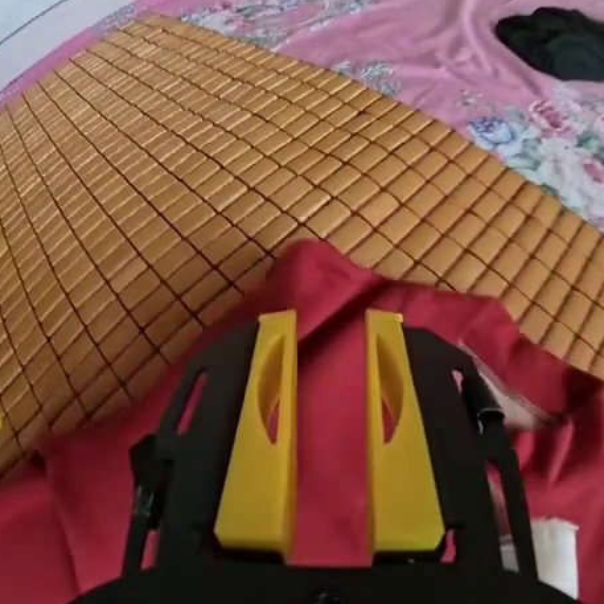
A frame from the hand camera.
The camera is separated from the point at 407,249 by 330 mm.
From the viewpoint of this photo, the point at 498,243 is 324 mm away.
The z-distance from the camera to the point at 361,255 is 332 mm.
